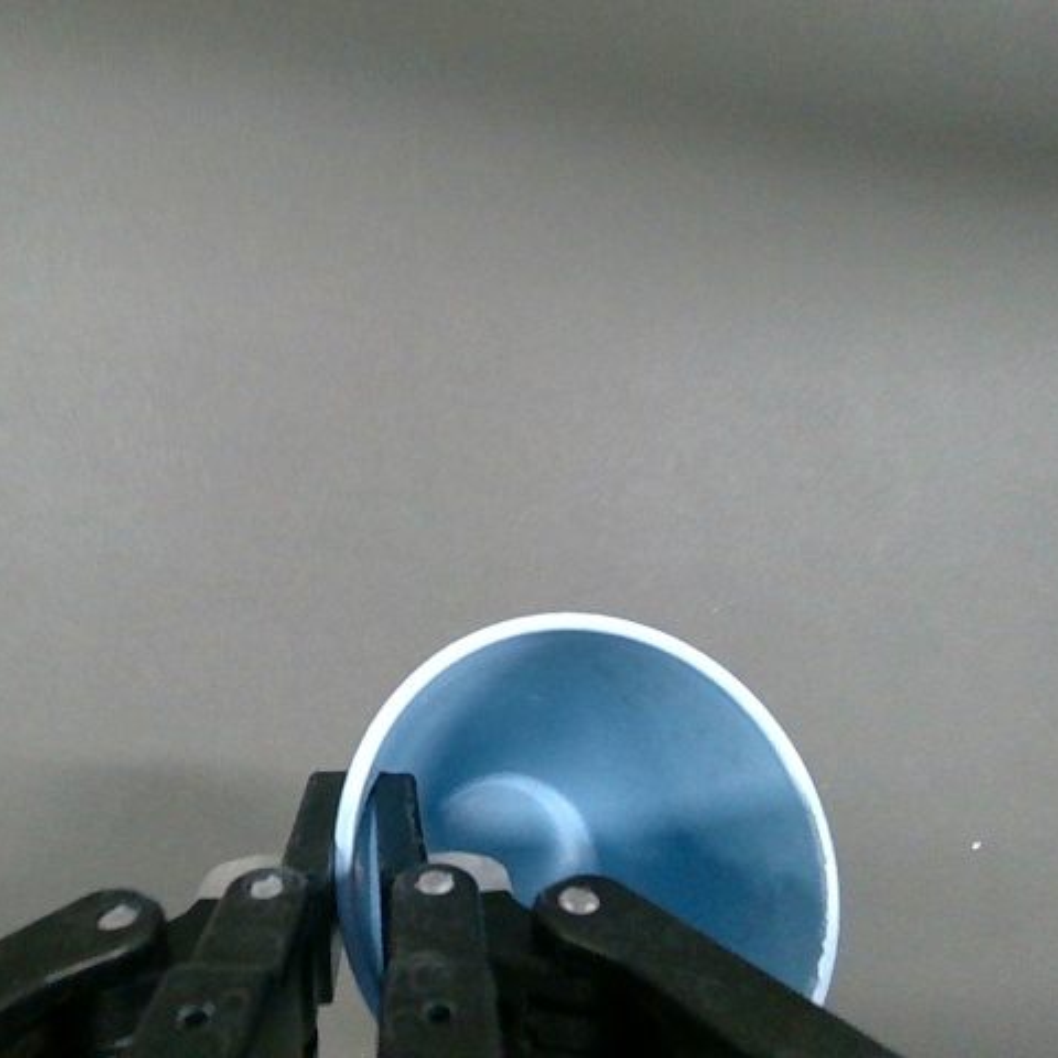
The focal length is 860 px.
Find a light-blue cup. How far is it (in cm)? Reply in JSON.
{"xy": [574, 743], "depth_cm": 20.0}
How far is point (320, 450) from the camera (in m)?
0.33
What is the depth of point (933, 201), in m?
0.39
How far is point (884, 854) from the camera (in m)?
0.35
